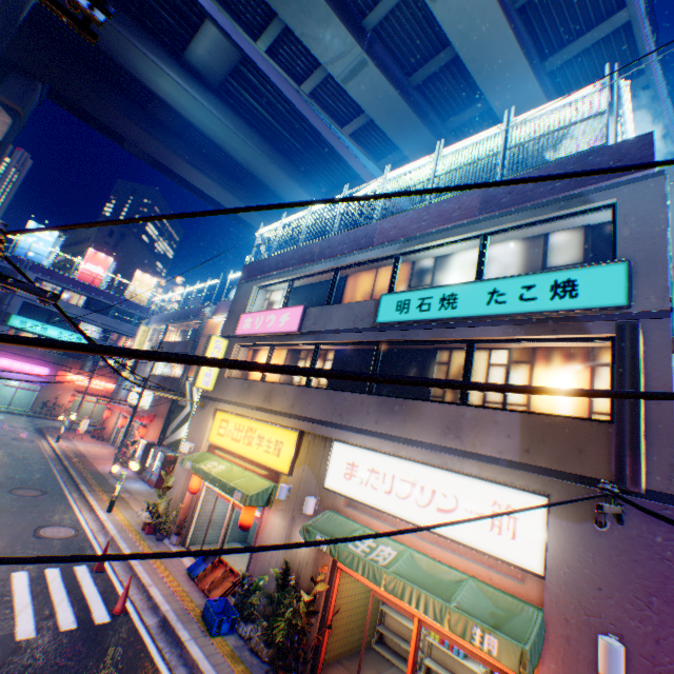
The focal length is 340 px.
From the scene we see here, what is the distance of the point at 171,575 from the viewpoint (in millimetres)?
10906

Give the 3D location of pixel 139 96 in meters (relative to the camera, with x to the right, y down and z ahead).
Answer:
(-14.76, -17.99, 25.19)

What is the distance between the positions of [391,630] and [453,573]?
5.25 meters

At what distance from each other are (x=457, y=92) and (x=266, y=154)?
14413 mm

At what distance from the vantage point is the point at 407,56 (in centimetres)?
1736

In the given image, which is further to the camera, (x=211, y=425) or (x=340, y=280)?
(x=211, y=425)

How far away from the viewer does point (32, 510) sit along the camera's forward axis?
45.0 ft

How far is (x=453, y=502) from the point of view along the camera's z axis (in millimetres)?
7090

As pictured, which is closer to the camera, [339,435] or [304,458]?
[339,435]

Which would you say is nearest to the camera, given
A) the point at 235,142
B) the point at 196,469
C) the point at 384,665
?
the point at 384,665

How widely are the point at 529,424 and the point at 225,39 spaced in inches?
1004

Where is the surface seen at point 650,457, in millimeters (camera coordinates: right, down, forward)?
(4924, 1895, 5297)

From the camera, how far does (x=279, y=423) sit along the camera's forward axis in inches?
488

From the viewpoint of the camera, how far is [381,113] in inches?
750

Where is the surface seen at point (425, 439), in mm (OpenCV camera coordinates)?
(2076, 2396, 7863)

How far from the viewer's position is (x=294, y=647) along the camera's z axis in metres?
7.84

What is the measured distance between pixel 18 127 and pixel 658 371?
37.8 metres

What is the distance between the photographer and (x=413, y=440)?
26.5 ft

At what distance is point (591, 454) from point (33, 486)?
2246 cm

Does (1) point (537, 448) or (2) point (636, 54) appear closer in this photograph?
(1) point (537, 448)

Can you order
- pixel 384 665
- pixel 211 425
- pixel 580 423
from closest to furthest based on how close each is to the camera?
pixel 580 423 → pixel 384 665 → pixel 211 425

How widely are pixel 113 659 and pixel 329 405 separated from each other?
740cm

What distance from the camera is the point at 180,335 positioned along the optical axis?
31.1 m
